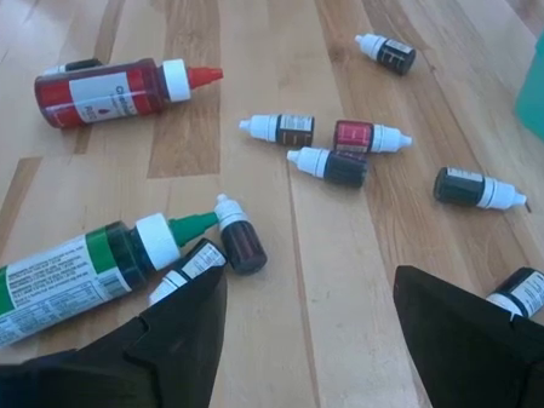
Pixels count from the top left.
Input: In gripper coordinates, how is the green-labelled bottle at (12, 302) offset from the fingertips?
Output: Left 126 mm, down 41 mm and forward 51 mm.
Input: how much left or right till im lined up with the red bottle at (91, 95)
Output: Left 130 mm.
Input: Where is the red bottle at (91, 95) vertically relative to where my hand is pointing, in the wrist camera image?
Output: Up 38 mm.
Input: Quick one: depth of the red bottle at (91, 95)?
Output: 254 mm.
